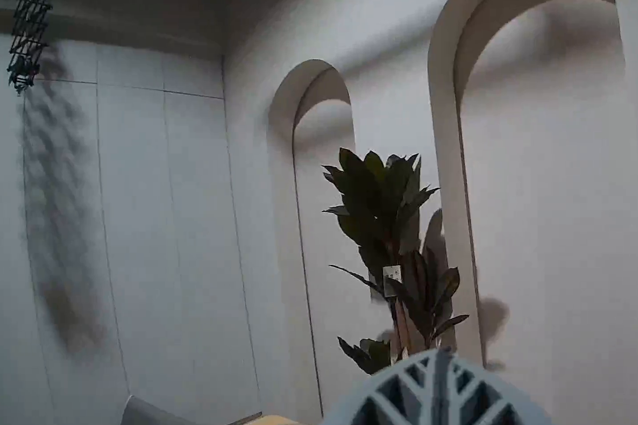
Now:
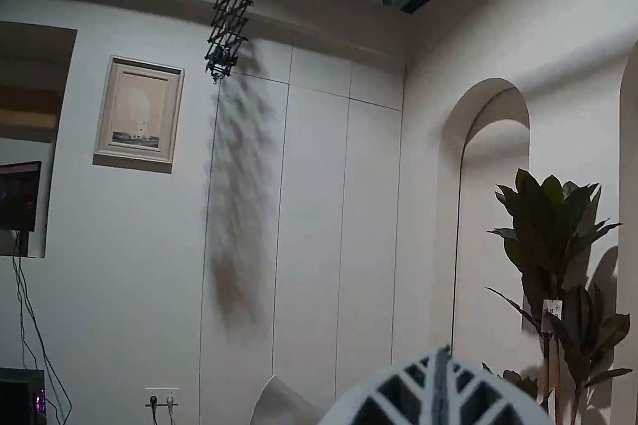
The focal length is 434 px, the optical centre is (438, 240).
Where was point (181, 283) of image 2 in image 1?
[15, 315]
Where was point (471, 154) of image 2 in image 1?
[300, 137]
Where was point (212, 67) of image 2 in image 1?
[15, 78]
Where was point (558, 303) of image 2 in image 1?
[396, 268]
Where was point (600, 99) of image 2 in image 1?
[411, 75]
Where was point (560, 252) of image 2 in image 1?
[391, 221]
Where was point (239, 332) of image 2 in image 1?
[84, 356]
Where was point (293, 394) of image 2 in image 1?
[156, 410]
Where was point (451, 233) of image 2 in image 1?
[292, 218]
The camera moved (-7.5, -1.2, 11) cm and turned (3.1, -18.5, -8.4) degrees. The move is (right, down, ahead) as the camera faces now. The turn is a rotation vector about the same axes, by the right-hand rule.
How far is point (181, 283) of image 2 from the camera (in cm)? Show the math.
Match in image 1: (15, 315)
Lens distortion: too large to triangulate
Depth by eye ≈ 225.1 cm
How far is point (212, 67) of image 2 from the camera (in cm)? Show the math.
Match in image 1: (15, 78)
Lens distortion: too large to triangulate
Depth by eye ≈ 180.3 cm
